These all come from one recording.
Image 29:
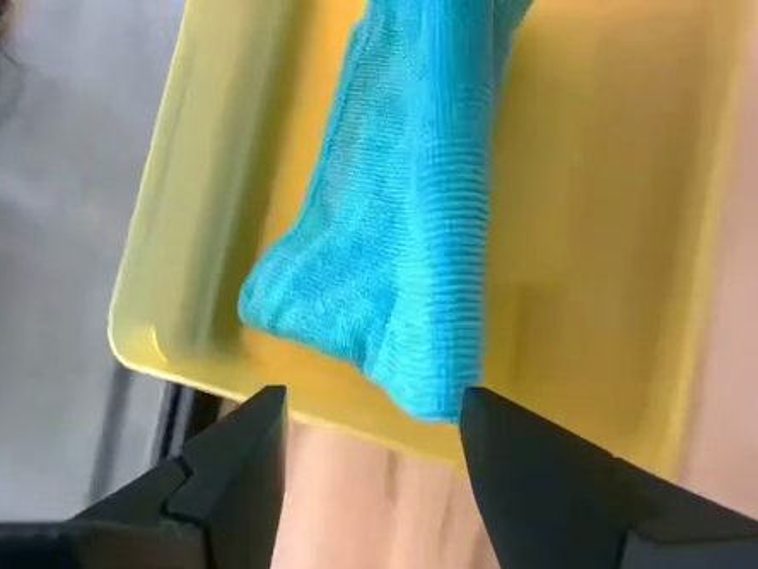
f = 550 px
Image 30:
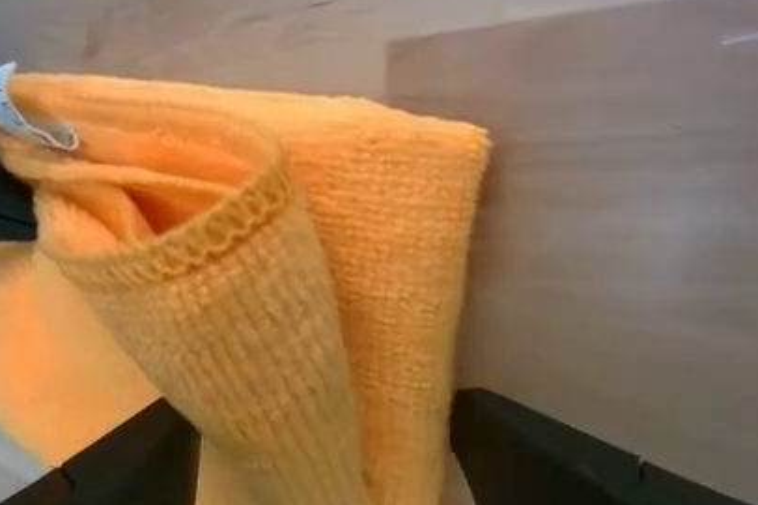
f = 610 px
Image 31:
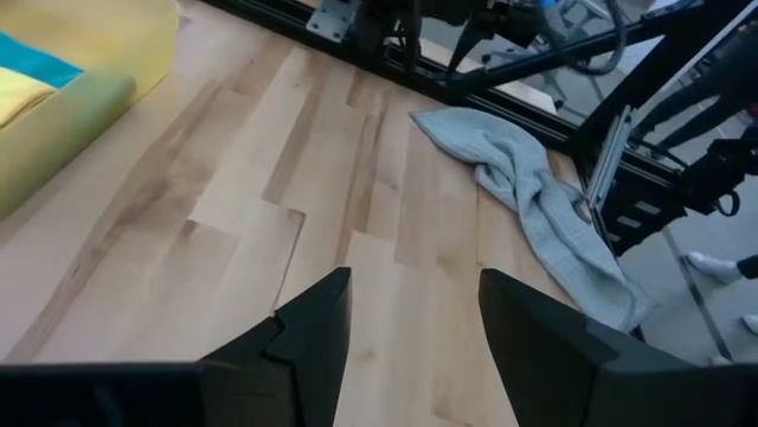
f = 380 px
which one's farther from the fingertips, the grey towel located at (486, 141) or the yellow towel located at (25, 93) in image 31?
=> grey towel
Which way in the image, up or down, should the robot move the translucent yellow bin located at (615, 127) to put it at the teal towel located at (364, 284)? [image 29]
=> down
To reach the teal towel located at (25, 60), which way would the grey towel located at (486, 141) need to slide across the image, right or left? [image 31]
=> left
